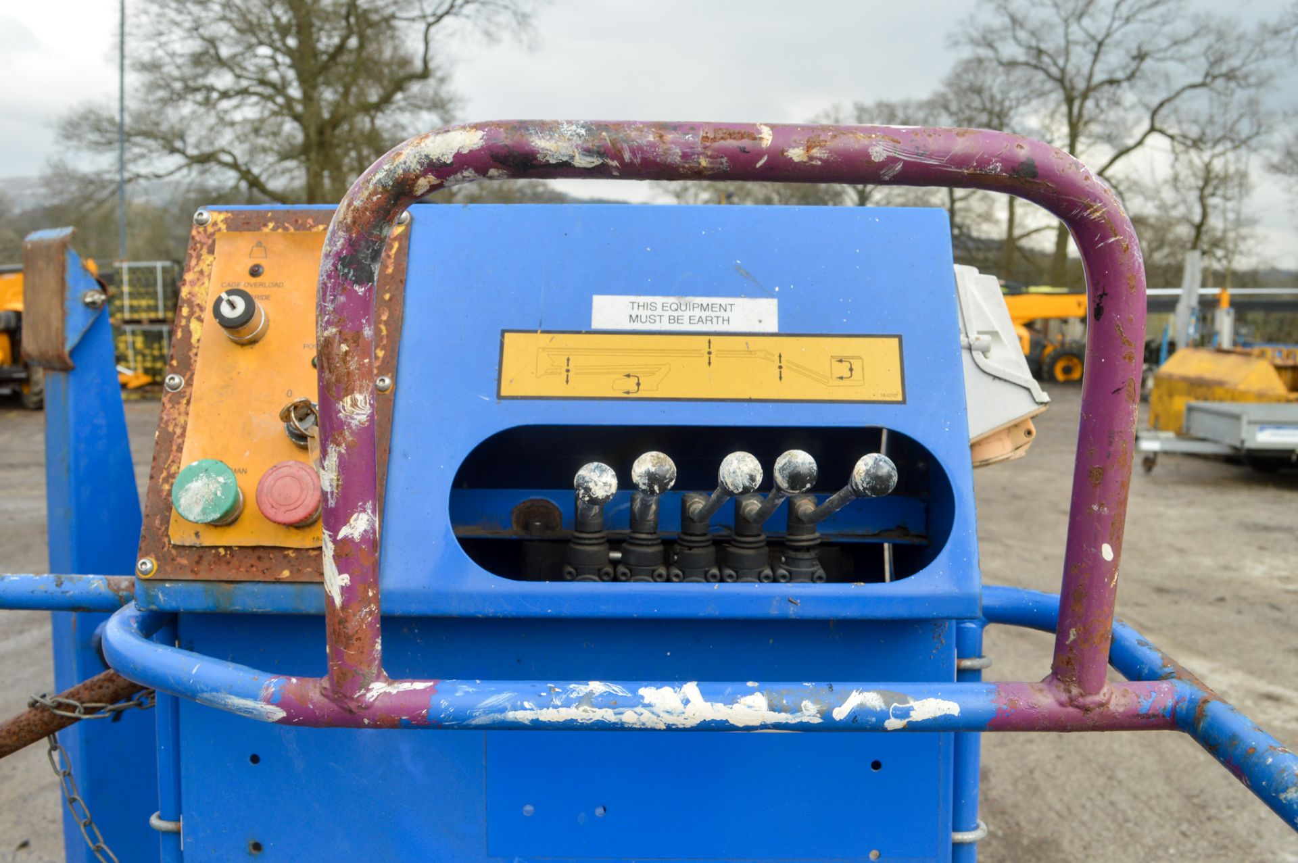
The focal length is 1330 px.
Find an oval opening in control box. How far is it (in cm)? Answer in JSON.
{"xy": [543, 504], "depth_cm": 92.3}
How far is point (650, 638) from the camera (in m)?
0.857
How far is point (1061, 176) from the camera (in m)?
0.626
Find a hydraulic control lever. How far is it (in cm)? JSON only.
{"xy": [647, 521], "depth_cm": 86.8}
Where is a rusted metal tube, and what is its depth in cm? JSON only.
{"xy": [732, 160], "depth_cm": 61.5}
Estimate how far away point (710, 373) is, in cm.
86.5
